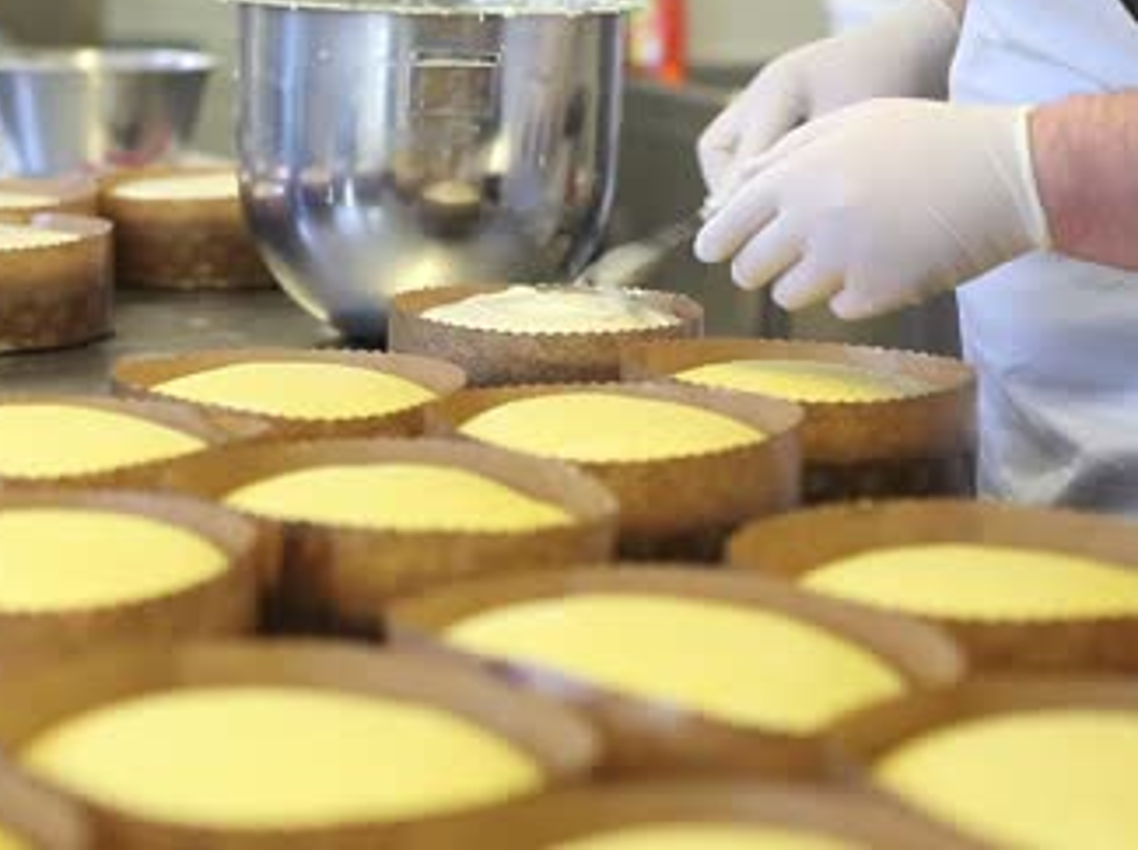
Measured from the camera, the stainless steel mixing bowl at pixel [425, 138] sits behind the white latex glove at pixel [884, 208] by twenty-nine centimetres.
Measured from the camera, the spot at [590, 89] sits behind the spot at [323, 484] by fifty-three centimetres.
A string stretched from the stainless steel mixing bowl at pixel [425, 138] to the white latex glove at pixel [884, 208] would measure thirty-seven centimetres.
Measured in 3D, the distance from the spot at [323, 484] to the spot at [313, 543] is nine centimetres.
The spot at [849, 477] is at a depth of one hundred eighty centimetres.
